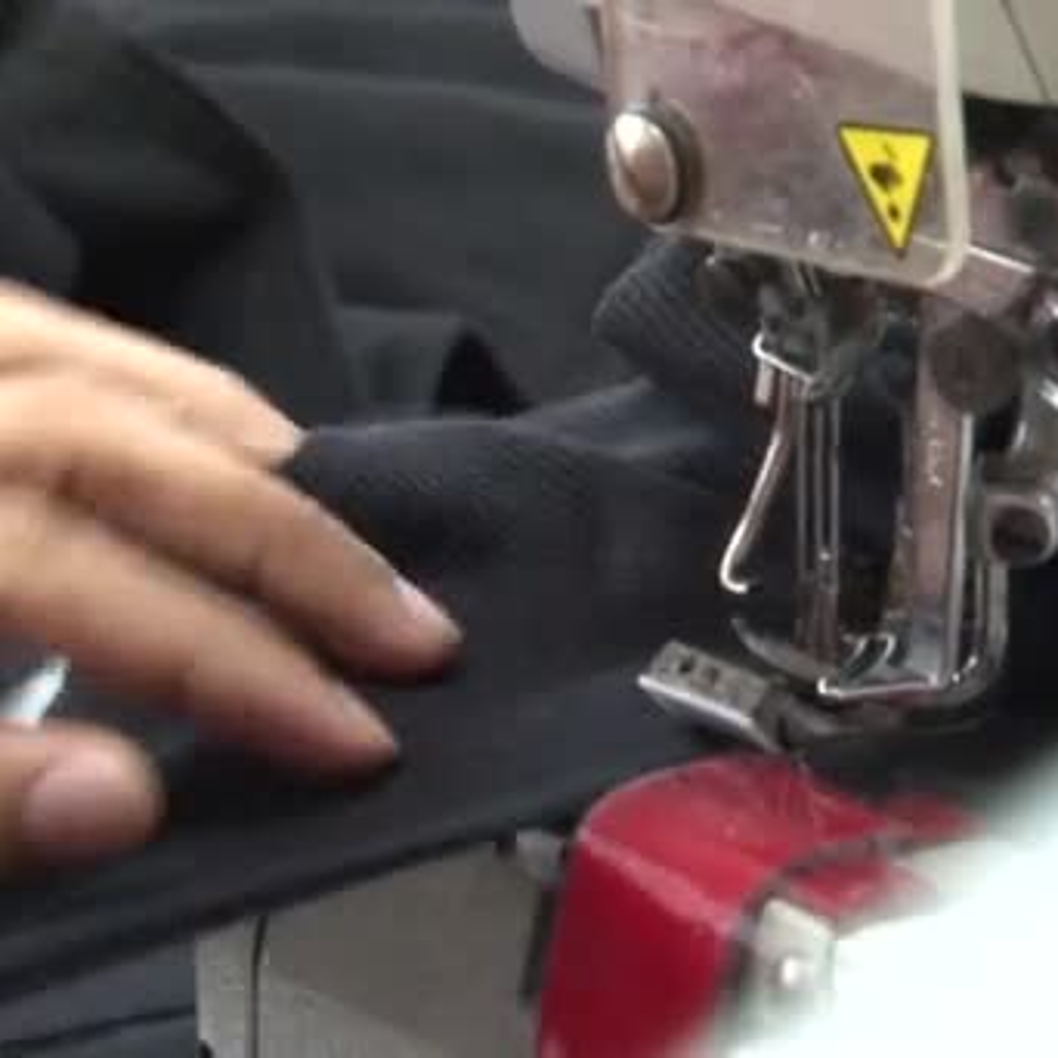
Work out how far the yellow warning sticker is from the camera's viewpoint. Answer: about 62.4cm
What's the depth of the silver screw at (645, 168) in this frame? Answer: about 64.8cm
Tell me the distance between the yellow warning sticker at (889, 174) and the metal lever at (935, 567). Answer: about 5.3cm
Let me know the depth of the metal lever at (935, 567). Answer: about 64.5cm
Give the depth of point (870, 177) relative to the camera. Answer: about 62.6cm
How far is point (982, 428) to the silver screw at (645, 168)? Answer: about 5.4cm
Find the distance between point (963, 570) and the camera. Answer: about 64.5cm
